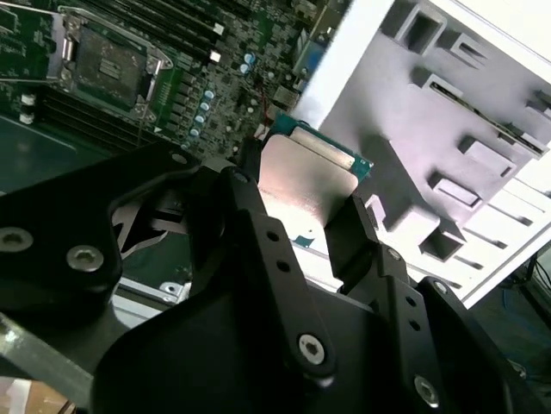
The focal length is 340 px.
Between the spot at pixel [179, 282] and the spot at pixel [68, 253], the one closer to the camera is the spot at pixel [68, 253].
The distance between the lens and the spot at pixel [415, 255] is 436 millimetres.
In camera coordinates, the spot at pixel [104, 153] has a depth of 357 millimetres.
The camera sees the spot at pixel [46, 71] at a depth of 317 millimetres.
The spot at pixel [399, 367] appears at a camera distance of 68 millimetres.
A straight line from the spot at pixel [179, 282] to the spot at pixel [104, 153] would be 190 millimetres long.
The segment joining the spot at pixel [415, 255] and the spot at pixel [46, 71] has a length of 454 millimetres.
